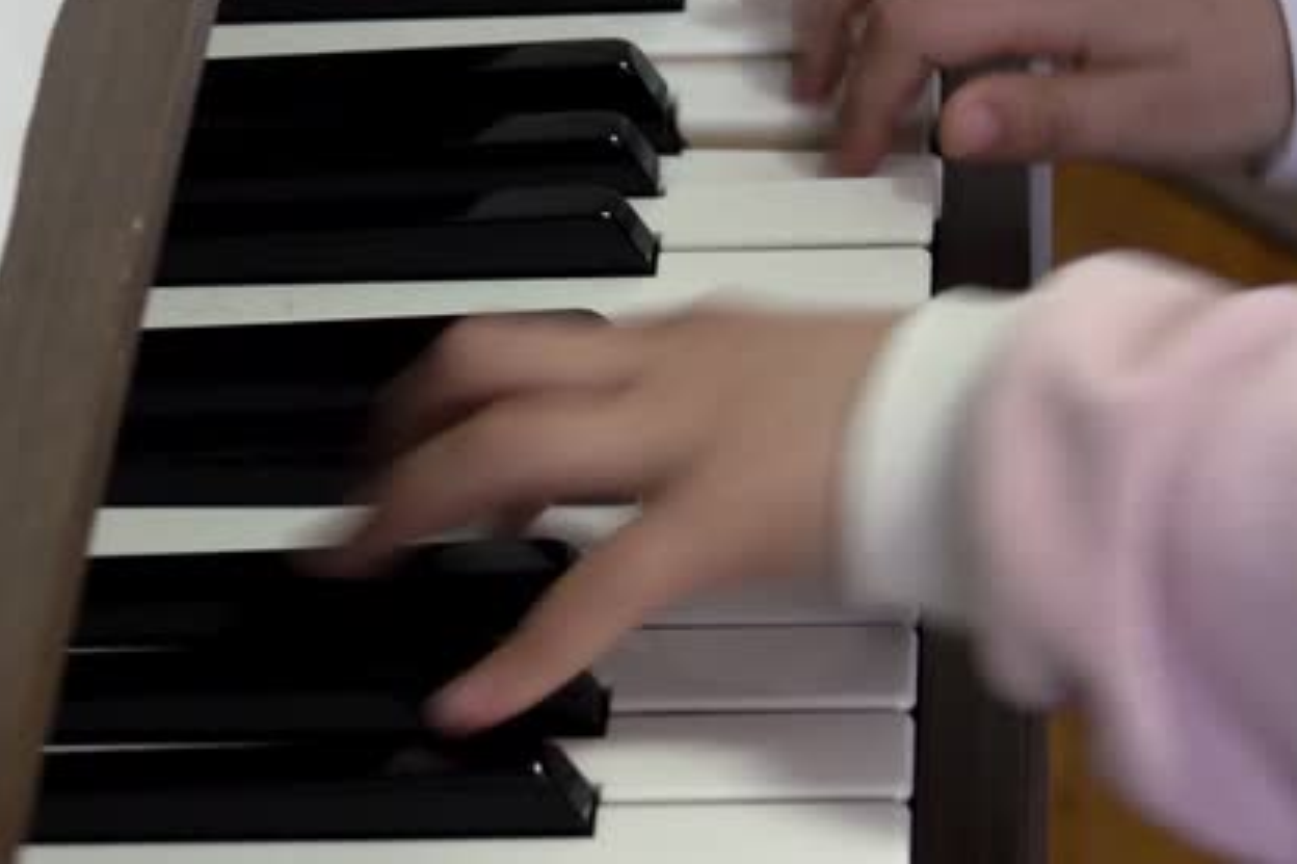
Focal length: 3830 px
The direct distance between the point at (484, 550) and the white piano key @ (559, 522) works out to two centimetres.
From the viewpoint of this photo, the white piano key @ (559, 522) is sixty-nine centimetres away.
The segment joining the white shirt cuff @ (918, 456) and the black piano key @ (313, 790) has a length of twelve centimetres.
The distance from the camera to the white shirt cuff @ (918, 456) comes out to sixty-six centimetres.
